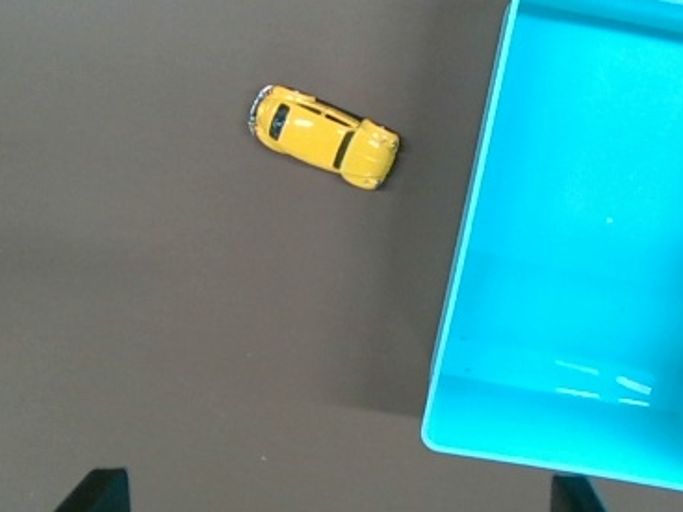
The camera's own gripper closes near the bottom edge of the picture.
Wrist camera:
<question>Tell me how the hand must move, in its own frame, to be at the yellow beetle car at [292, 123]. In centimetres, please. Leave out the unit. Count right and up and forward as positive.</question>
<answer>(-5.8, 9.4, 36.1)</answer>
